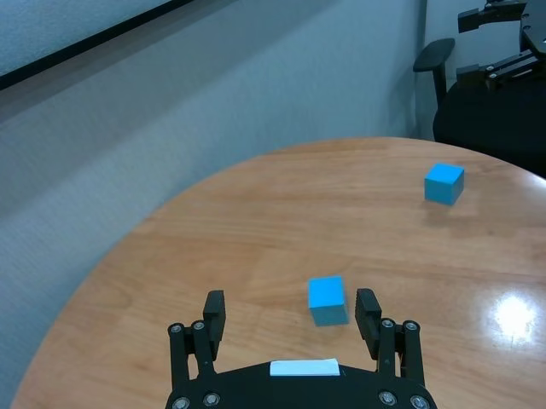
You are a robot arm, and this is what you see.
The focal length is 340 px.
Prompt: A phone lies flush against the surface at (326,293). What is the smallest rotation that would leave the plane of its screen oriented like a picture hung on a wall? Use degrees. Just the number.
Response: 89

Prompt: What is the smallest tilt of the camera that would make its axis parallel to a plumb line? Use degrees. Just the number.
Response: 53

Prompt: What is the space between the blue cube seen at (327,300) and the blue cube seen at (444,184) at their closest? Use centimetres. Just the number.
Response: 14.9

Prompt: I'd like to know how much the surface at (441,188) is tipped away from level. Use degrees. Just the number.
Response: 89

